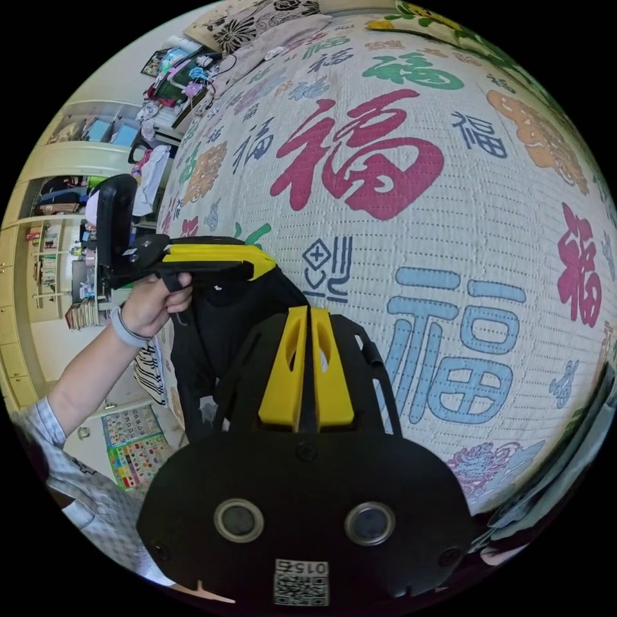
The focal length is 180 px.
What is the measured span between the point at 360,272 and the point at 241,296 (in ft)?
0.462

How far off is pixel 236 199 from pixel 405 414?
334 millimetres

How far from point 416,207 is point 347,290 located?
0.300 ft

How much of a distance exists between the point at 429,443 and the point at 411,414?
0.131 ft

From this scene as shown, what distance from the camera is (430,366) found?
12.1 centimetres

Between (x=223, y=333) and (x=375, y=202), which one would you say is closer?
(x=375, y=202)

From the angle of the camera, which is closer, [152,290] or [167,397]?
[152,290]

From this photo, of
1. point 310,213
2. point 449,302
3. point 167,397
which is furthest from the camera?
point 167,397

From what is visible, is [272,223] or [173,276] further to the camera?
[272,223]

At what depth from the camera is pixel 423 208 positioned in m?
0.111

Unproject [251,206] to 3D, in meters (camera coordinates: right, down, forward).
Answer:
(-0.073, -0.140, 0.207)

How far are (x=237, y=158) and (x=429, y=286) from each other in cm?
33.9

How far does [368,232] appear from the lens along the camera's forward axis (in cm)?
13.7

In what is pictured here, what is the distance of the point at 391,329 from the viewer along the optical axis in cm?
13.6

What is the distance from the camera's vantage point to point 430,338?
120 mm

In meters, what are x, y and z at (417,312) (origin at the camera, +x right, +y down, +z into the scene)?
(0.085, -0.001, 0.124)

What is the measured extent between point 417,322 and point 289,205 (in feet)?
0.559

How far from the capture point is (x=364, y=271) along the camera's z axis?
0.143 meters

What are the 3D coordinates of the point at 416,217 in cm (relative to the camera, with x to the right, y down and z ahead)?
(8.6, -7.5, 11.5)

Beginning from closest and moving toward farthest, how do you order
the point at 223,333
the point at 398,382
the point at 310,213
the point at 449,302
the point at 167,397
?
the point at 449,302
the point at 398,382
the point at 310,213
the point at 223,333
the point at 167,397

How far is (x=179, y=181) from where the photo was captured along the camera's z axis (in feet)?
1.287

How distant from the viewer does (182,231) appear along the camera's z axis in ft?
1.115

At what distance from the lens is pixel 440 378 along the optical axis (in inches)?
4.60
